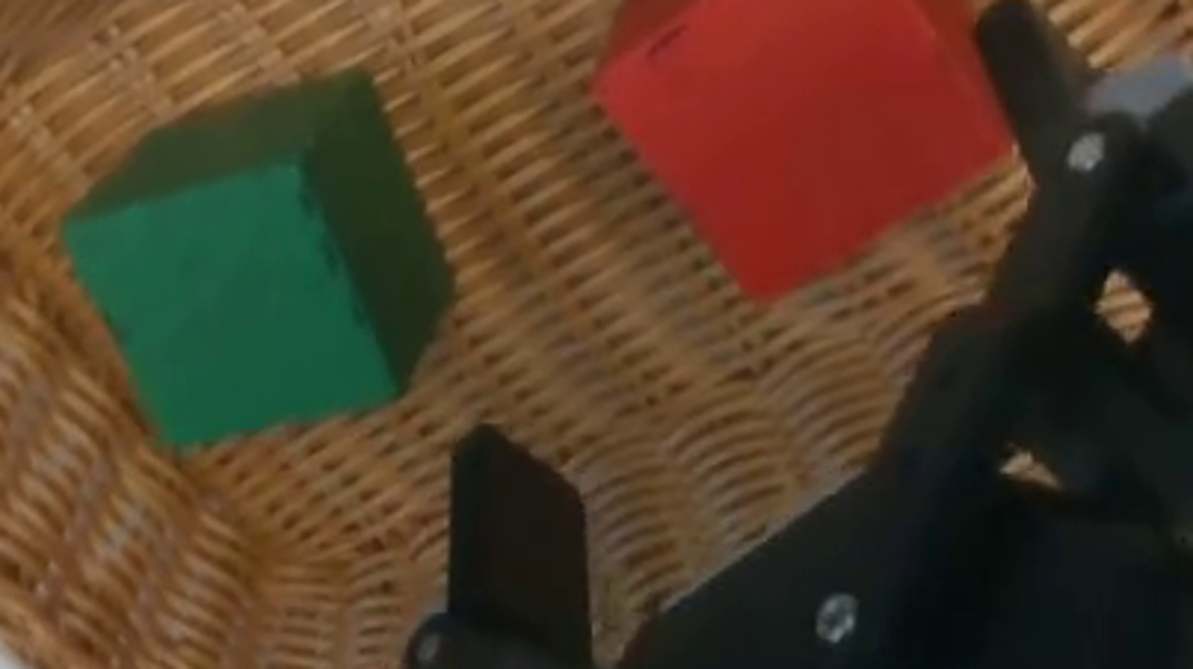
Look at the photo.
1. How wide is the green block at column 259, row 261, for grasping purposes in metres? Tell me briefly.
Looks like 0.067 m.
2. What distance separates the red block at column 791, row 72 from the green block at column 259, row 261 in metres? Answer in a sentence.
The distance is about 0.099 m.
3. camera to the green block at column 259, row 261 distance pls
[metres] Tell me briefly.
0.317 m or so.
